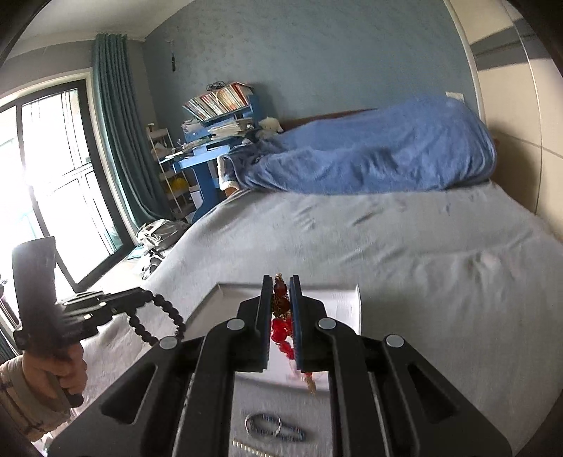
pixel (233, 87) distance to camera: 57 inches.
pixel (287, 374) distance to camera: 10 inches.
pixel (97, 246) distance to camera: 61 inches.
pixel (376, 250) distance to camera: 19 inches.
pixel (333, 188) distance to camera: 36 inches.
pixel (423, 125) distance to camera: 29 inches.
